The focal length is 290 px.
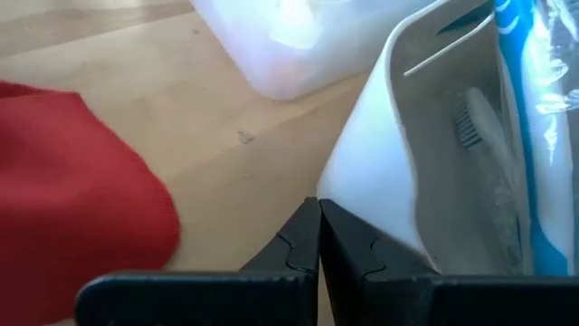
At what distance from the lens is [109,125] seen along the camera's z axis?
0.427 feet

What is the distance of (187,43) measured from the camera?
6.35 inches

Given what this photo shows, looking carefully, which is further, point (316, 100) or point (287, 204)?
point (316, 100)

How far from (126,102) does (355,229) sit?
4.76 inches

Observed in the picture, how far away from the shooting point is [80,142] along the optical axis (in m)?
0.112

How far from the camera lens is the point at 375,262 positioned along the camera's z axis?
0.203 ft

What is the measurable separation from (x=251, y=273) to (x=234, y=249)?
0.091m

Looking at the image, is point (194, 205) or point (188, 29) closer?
point (194, 205)

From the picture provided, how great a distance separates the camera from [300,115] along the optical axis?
160 millimetres

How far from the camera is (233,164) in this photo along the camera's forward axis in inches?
5.43

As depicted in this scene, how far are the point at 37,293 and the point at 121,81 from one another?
9.6cm

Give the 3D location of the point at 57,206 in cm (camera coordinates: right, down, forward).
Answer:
(-7.2, 1.3, 8.9)

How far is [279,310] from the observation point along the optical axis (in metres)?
0.035

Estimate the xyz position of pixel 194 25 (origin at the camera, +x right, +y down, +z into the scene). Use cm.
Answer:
(-5.6, -8.1, 16.8)

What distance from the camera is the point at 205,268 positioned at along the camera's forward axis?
116 millimetres

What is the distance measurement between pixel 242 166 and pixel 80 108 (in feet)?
0.246

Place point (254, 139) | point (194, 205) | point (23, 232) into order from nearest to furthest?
point (23, 232)
point (194, 205)
point (254, 139)
